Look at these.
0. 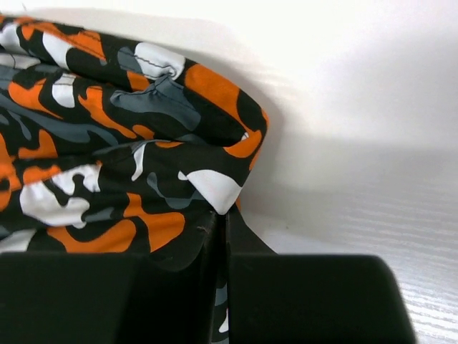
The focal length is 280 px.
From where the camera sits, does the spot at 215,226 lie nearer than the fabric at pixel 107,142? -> Yes.
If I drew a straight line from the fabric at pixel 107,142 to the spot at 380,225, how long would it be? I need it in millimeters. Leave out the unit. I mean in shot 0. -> 163
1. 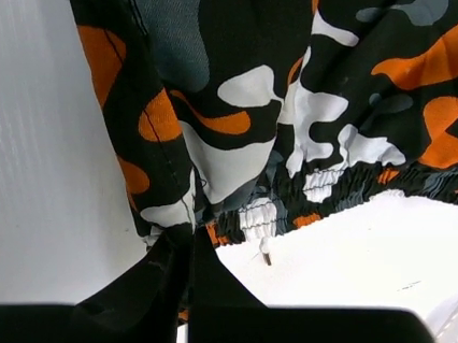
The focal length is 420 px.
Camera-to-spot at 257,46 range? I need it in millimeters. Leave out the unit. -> 119
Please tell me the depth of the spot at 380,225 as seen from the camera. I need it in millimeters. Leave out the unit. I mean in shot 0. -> 142
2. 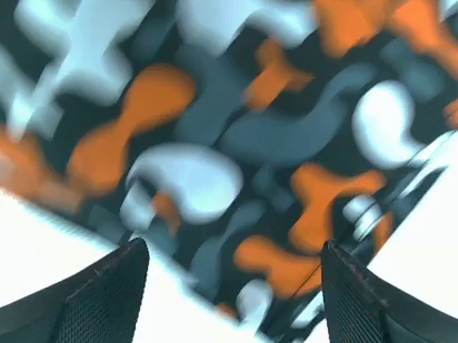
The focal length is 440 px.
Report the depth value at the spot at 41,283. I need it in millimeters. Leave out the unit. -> 203
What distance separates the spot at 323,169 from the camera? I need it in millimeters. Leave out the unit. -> 197
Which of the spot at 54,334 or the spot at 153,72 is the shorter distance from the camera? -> spot at 54,334
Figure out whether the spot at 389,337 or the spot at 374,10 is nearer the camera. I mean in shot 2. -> spot at 389,337
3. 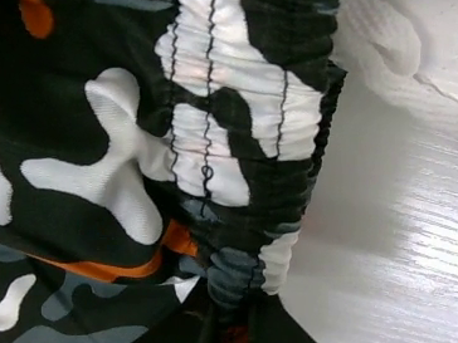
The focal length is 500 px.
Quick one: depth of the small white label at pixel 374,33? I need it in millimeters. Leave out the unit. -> 112
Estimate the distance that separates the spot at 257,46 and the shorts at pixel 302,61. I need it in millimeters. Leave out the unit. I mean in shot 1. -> 25
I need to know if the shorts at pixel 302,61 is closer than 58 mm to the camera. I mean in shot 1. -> No.
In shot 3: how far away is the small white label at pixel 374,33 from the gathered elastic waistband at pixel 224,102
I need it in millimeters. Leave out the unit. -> 41
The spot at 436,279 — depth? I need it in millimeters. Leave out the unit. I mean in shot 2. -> 257
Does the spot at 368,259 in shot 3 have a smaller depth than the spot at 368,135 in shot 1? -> Yes.
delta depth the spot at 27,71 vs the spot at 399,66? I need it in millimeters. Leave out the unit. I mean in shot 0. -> 43
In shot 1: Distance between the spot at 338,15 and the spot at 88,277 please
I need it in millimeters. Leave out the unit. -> 144
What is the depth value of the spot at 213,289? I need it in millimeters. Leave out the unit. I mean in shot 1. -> 86
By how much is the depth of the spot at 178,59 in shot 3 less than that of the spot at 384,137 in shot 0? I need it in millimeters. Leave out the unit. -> 38
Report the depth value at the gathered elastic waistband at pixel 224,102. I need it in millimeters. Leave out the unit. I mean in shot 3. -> 97
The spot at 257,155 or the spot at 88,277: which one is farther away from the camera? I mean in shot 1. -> spot at 88,277
